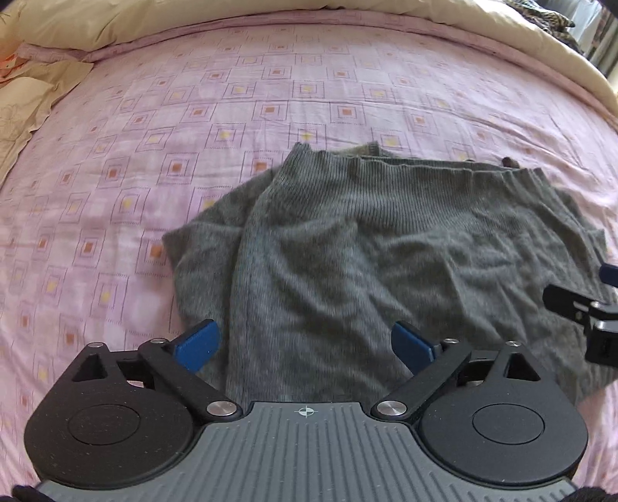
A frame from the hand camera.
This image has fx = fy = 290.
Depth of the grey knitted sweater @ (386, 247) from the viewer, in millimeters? 189mm.
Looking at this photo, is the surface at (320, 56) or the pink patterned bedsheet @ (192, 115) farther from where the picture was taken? The surface at (320, 56).
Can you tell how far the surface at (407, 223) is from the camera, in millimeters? 198mm.
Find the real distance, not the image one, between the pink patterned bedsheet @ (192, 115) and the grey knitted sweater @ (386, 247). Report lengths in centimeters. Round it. 23cm.
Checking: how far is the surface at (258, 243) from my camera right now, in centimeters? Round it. 19cm.
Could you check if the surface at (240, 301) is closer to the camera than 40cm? Yes.
